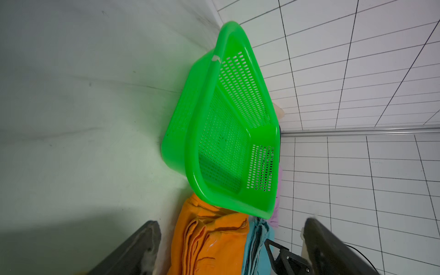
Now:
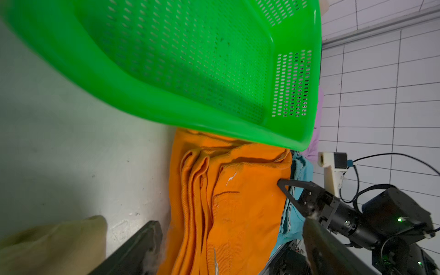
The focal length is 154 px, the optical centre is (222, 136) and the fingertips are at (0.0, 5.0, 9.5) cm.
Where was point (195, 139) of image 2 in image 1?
[196, 210]
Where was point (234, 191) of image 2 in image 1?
[211, 257]
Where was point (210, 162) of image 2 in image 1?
[205, 229]
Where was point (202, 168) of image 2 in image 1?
[200, 234]
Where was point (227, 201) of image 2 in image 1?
[205, 266]
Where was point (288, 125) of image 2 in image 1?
[257, 197]
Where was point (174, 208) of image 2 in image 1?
[173, 267]
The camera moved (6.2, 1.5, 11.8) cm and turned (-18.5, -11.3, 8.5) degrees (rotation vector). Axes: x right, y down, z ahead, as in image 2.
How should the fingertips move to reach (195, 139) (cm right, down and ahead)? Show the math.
Match in image 1: (196, 210)
Lens distortion: small
Corrected for the turn = (196, 210) rotated by (18.5, 11.3, -8.5) degrees = (234, 156)
Shift in x = 234 - 195 = 39 px
Pixels from centre = 234 - 222 = 12 px
Depth = (focal length · move right - pixels from centre · move ahead) / shift = (154 · 6.2 - 12 · 11.8) / 39 = (954.8 - 141.6) / 39 = 813.2 / 39 = 20.9 cm
Right of the camera = (x - centre x) · depth / focal length = (195 - 222) · 20.9 / 154 = -3.7 cm
Down from the camera = (y - centre y) · depth / focal length = (139 - 136) · 20.9 / 154 = 0.4 cm
Offset = (right, down, depth) - fingertips = (-3.7, 0.4, 20.9) - (0.0, 5.0, 9.5) = (-3.7, -4.6, 11.4) cm
Between the fingers? no
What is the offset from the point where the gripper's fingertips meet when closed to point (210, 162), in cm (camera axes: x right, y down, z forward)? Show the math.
Match in image 1: (205, 229)
Lens distortion: small, but non-square pixels can throw off triangulation
Depth by eye ≈ 21.3 cm
Right of the camera ≈ -1.7 cm
Down from the camera ≈ 3.3 cm
Offset = (right, down, depth) - fingertips = (-1.7, 3.3, 21.3) - (0.0, 5.0, 9.5) = (-1.7, -1.7, 11.8) cm
Between the fingers? no
